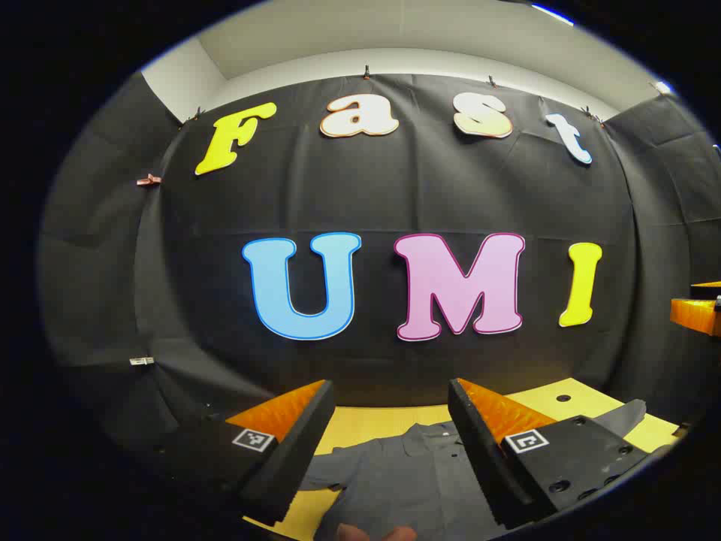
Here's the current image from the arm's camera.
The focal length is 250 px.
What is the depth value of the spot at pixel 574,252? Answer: 50.9 cm.
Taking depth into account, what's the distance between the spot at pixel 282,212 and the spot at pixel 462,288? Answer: 52.8 cm.
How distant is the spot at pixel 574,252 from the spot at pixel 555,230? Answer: 11.0 cm.
